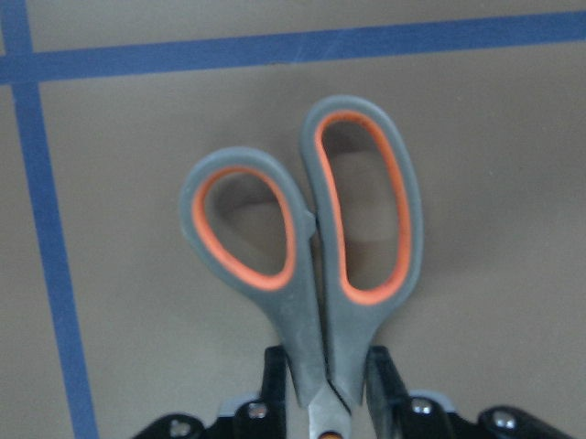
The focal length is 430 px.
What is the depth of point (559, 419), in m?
0.170
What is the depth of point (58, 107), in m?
0.153
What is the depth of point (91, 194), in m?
0.158
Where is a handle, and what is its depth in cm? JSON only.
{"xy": [354, 313], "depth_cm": 14.4}
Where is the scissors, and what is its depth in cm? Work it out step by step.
Pixel: (328, 372)
Edge pixels: (260, 307), (421, 208)
Apparent span = sqrt((421 - 260)^2 + (307 - 208)^2) = 189 px
Actual span: about 6.6 cm
Depth = focal length * actual span / apparent span = 430 * 6.6 / 189 = 15.0 cm
